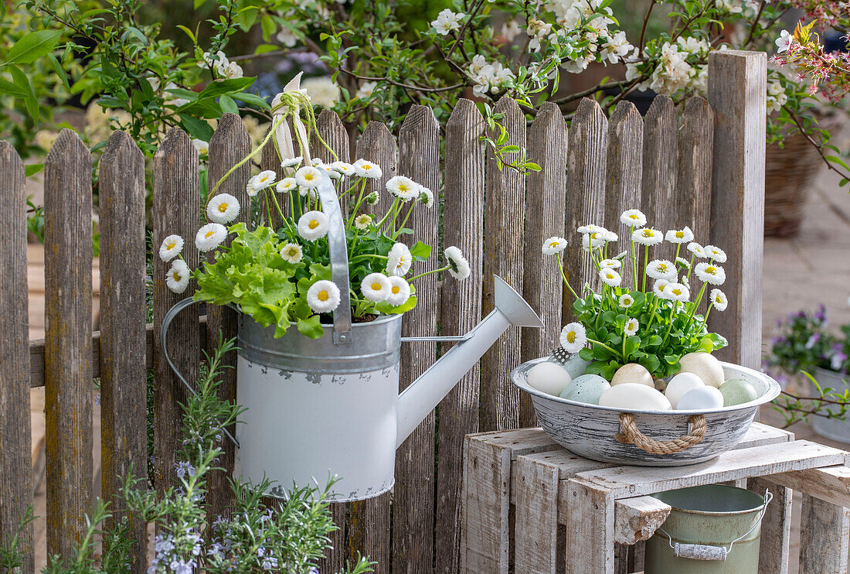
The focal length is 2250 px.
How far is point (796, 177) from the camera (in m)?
7.09
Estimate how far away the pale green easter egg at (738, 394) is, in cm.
260.2
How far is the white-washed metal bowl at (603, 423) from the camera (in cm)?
257.8
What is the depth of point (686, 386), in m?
2.59
